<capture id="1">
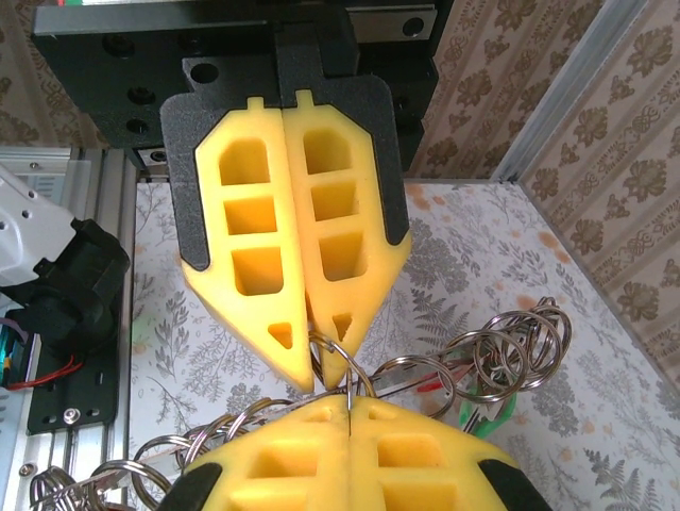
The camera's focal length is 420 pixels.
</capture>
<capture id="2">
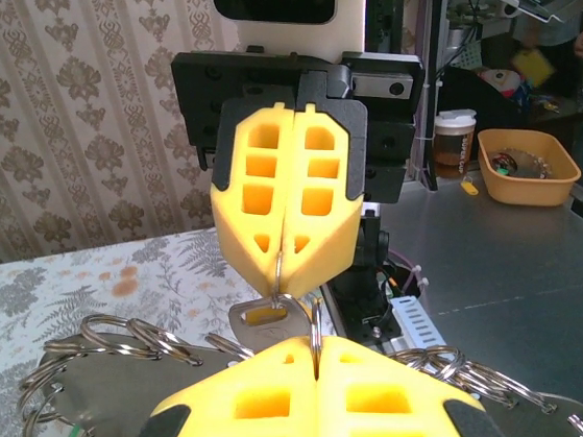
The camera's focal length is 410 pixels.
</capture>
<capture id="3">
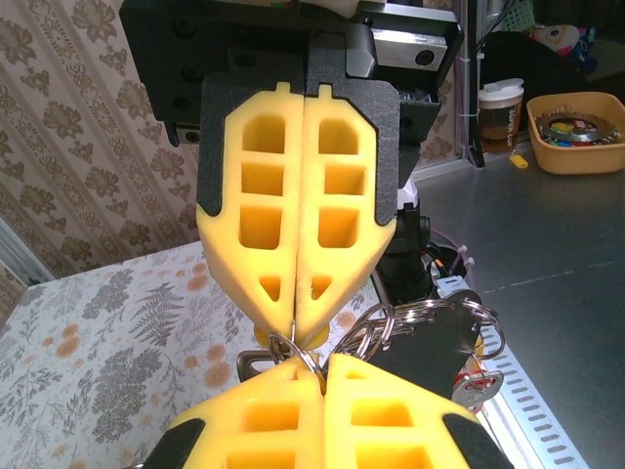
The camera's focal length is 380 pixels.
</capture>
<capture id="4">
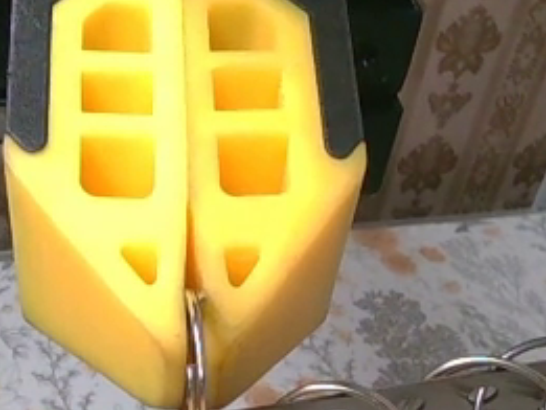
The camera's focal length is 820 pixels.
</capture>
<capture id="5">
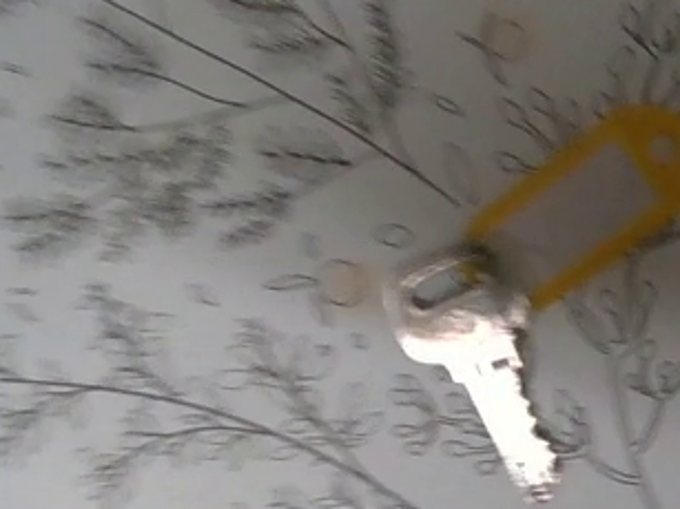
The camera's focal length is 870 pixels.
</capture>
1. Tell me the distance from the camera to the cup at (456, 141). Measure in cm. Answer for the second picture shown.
82.9
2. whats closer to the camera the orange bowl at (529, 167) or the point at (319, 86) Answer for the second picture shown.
point at (319, 86)
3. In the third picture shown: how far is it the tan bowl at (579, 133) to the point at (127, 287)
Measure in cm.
95.8
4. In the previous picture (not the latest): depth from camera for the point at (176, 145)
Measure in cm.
11.1
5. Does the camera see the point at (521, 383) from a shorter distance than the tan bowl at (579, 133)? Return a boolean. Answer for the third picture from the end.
True
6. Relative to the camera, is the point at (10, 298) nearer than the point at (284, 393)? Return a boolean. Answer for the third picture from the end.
False
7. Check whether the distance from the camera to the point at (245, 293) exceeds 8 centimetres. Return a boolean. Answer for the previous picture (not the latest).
True
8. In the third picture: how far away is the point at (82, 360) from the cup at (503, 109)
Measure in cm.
90.2
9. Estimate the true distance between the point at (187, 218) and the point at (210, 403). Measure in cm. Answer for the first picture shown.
39.3
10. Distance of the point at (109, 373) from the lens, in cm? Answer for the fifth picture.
17.5
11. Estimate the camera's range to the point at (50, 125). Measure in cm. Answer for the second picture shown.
71.1
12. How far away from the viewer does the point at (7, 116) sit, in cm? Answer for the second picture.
69.2
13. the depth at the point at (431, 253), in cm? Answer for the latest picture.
16.6
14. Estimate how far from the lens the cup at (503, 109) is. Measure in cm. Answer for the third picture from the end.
76.3
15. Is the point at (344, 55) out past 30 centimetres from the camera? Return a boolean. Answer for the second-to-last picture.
False
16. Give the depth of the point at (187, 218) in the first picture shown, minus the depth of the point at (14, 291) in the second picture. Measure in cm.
-60.4
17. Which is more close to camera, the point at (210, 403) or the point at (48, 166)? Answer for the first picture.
point at (210, 403)
